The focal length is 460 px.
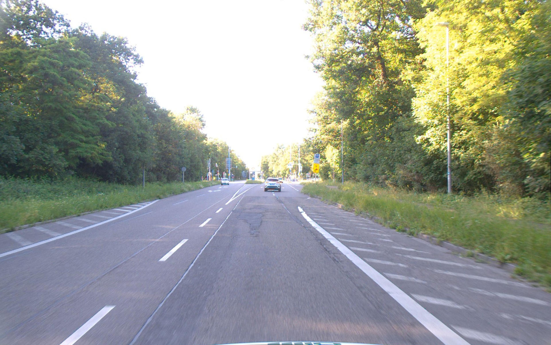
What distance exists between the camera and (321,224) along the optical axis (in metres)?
16.3

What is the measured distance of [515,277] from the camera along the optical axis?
7819 millimetres

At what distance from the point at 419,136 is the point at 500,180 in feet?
20.9

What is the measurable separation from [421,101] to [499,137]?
5793 mm

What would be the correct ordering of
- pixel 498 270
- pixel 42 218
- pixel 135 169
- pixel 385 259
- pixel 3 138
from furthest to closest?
pixel 135 169, pixel 3 138, pixel 42 218, pixel 385 259, pixel 498 270

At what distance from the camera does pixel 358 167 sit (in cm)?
4911

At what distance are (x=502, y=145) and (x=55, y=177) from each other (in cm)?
2931

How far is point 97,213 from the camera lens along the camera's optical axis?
23.1 metres

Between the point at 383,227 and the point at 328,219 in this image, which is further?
the point at 328,219

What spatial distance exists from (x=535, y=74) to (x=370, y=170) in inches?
1189

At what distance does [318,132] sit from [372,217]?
47521 millimetres

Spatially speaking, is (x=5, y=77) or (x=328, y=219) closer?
(x=328, y=219)

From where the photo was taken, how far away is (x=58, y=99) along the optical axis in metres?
34.7

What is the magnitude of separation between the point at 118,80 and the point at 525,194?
3772 centimetres

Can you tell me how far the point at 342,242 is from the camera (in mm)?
11754

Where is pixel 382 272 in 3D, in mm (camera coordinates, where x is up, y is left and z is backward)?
(-1691, -1788, -8054)

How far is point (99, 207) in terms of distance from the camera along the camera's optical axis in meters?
24.6

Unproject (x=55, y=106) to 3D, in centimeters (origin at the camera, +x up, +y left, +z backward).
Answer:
(451, 1681, -3463)

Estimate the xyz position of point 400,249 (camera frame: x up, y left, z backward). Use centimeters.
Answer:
(-175, -280, -1075)

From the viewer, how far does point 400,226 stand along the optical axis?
49.2 feet

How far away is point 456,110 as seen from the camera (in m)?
22.4

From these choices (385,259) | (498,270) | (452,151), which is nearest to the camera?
(498,270)

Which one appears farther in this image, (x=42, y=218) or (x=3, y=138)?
(x=3, y=138)
